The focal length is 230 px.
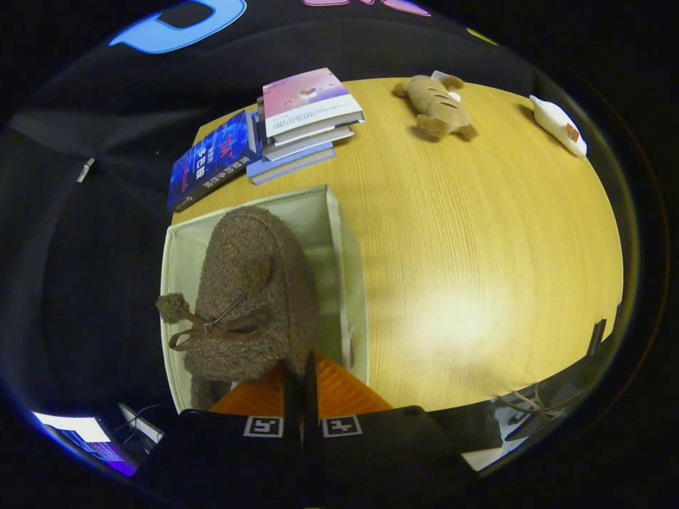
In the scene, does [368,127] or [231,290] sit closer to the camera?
[231,290]

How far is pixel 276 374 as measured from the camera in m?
0.106

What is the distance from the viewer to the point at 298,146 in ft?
1.175

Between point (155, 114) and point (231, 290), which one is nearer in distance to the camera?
point (231, 290)

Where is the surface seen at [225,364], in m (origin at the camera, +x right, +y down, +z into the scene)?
(-0.060, 0.070, 0.103)

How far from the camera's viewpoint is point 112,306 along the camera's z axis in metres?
0.466

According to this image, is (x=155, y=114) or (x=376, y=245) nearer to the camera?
(x=376, y=245)

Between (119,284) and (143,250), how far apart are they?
17.6 cm

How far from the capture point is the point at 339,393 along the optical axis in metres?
0.089

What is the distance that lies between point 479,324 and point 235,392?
323mm

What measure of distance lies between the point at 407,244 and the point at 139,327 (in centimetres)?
86.7

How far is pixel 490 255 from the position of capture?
29.6 centimetres

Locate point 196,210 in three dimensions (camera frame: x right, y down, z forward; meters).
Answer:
(-0.316, -0.119, 0.441)

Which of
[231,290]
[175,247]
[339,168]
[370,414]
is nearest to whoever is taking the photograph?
[370,414]

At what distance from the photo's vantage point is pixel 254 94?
0.510 m

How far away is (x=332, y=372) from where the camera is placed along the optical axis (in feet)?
0.366

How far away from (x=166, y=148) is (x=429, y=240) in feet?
3.107

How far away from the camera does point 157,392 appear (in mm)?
501

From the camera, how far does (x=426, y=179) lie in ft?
1.139

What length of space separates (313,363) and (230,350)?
0.158 ft

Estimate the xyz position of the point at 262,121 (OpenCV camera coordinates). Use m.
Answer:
(-0.136, -0.301, 0.365)

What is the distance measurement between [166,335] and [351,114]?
427mm

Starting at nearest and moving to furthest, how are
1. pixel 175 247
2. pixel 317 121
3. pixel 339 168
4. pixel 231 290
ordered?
pixel 231 290 → pixel 175 247 → pixel 317 121 → pixel 339 168
